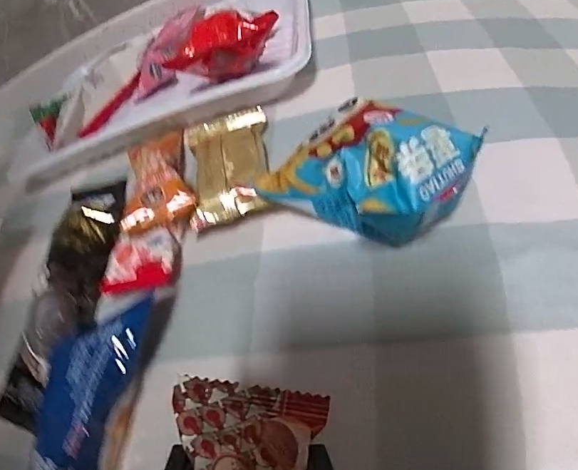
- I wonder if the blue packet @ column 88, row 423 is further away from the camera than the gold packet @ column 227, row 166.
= no
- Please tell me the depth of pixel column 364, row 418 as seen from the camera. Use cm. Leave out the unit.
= 15
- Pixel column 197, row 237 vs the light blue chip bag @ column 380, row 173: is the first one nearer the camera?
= no
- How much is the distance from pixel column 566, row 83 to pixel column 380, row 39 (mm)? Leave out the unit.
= 139
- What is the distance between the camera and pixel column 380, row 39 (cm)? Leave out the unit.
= 31
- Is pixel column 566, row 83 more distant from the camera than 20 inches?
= no
